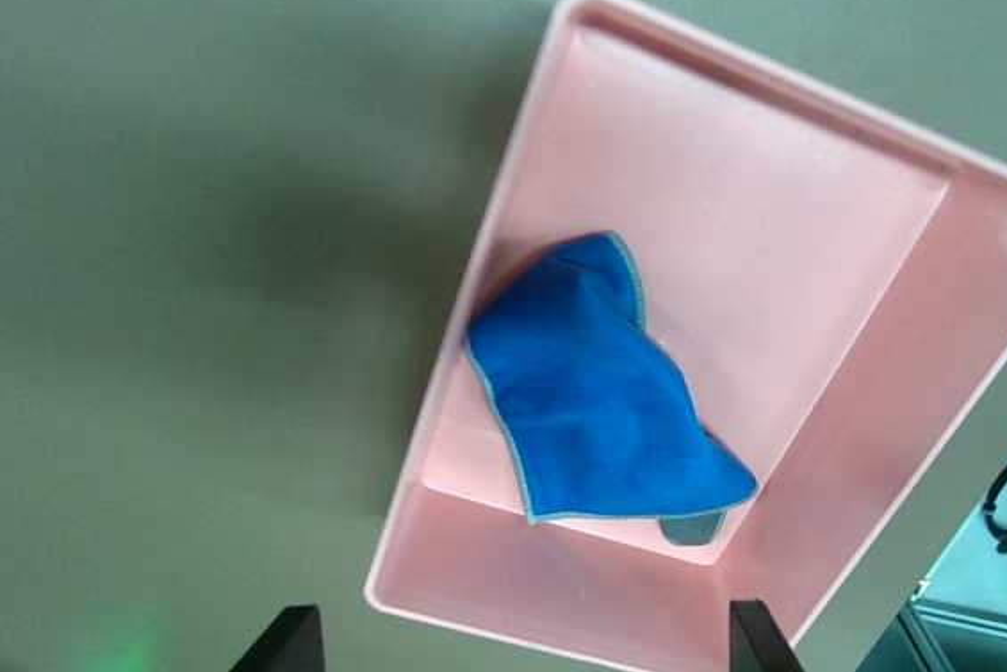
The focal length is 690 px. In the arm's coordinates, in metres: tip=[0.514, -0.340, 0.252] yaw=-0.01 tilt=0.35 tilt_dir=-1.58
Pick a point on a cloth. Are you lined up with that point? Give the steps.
Cloth: at (597, 396)
Going straight down, the gripper lands at: (548, 277)
Gap right in the picture ~ 0.027 m
Gap up in the picture ~ -0.070 m
Picture right, in the arm's axes = (cos(yaw), sin(yaw)) = (cos(-0.01), sin(-0.01)) = (1.000, -0.010)
Picture up, in the arm's axes = (-sin(yaw), cos(yaw)) = (0.010, 1.000)
Move = gap right * picture right + gap up * picture up = 0.027 * (1.000, -0.010) + (-0.070) * (0.010, 1.000) = (0.026, -0.070) m
Goal = tip + move = (0.514, -0.340) + (0.026, -0.070) = (0.540, -0.410) m
Distance to move = sqrt(0.026**2 + (-0.070)**2) = 0.075 m
Lined up (within 0.02 m)? 0.075 >= 0.02, so no
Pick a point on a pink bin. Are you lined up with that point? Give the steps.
Pink bin: at (751, 198)
Going straight down, the gripper lands at: (548, 277)
Gap right in the picture ~ 0.111 m
Gap up in the picture ~ 0.037 m
Picture right, in the arm's axes = (cos(yaw), sin(yaw)) = (cos(-0.01), sin(-0.01)) = (1.000, -0.010)
Picture up, in the arm's axes = (-sin(yaw), cos(yaw)) = (0.010, 1.000)
Move = gap right * picture right + gap up * picture up = 0.111 * (1.000, -0.010) + 0.037 * (0.010, 1.000) = (0.111, 0.036) m
Goal = tip + move = (0.514, -0.340) + (0.111, 0.036) = (0.625, -0.304) m
Distance to move = sqrt(0.111**2 + 0.036**2) = 0.117 m
Lined up (within 0.02 m)? 0.117 >= 0.02, so no
